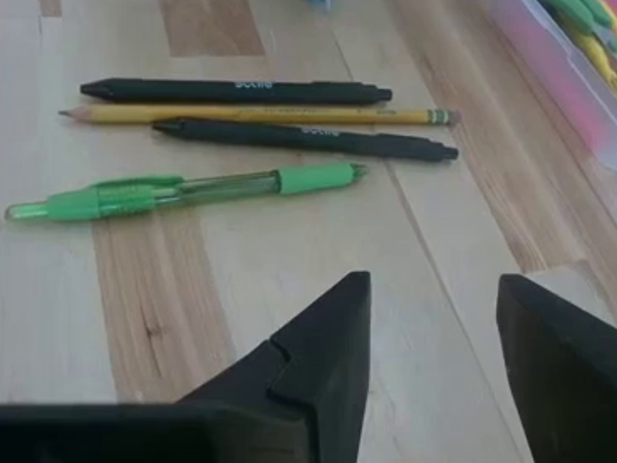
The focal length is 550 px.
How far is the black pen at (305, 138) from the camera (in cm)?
26.1
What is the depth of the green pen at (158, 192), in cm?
21.6
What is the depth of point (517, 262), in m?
0.266
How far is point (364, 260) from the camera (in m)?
0.237
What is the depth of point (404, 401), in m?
0.209
